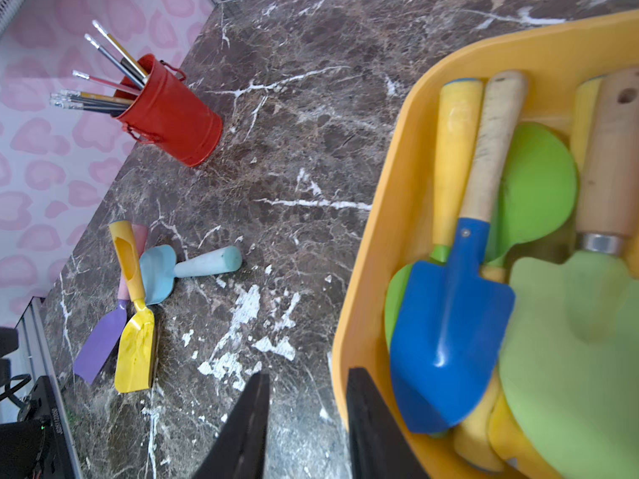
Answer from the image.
In a left-right mirrored copy of the photo, which side of the light green shovel at (x=602, y=367) is the yellow shovel at (x=135, y=349) on, left or right? Answer: right
If the light green shovel at (x=602, y=367) were put where the purple shovel at (x=100, y=345) is and the purple shovel at (x=100, y=345) where the light green shovel at (x=602, y=367) is, would the purple shovel at (x=100, y=345) be moving away from the camera? Answer: no
If this photo were printed across a two-page spread, which page would the purple shovel at (x=100, y=345) be on, right or left? Answer: left
In image terms, which way, left or right, should the gripper shift to go from the pale blue shovel at (x=159, y=275) over to the light green shovel at (x=602, y=367)? Answer: right
Which vertical line of a 3x3 composition grid lies farther from the pale blue shovel at (x=159, y=275): left or right? Answer: right
If I nudge the purple shovel at (x=100, y=345) horizontally to increase its separation from the gripper, does it move left or right? Answer: left
